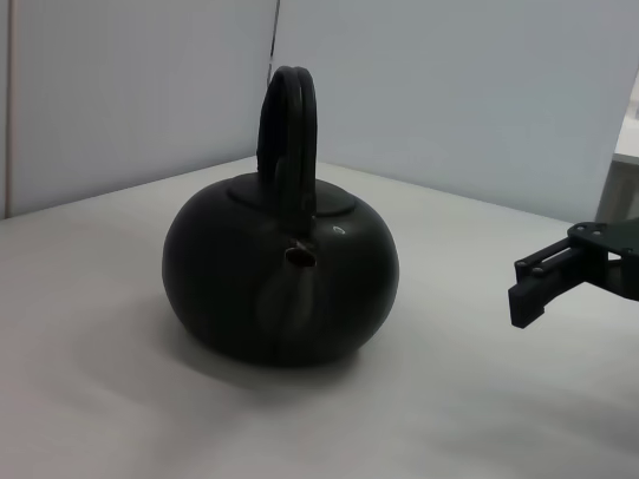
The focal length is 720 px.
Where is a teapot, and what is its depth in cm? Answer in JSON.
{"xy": [280, 269], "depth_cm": 35.0}
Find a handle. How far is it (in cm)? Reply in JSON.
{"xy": [288, 112], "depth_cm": 35.2}
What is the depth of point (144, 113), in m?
0.683
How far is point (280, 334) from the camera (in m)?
0.362
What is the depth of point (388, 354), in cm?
42.3
